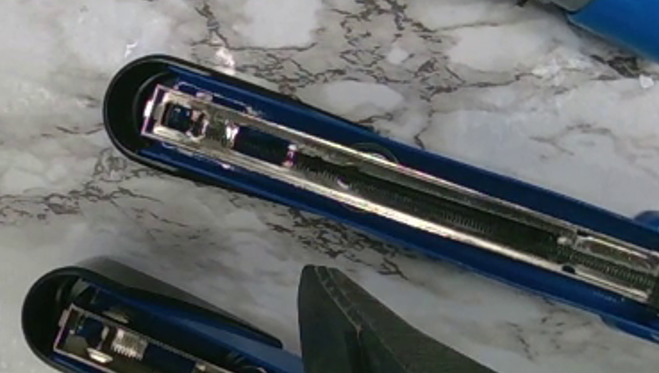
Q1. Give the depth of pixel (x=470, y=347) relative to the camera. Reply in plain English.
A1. 0.221 m, roughly.

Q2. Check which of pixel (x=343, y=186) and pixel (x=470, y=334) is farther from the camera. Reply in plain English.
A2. The more distant is pixel (x=470, y=334).

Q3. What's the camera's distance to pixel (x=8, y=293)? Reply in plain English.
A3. 0.211 m from the camera.

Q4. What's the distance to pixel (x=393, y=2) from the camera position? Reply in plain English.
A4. It's roughly 0.210 m from the lens.

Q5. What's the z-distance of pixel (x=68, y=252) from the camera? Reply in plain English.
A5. It's 0.211 m away.

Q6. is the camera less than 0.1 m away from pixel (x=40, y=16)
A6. no

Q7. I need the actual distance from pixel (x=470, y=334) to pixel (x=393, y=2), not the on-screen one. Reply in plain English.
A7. I'd say 0.092 m.

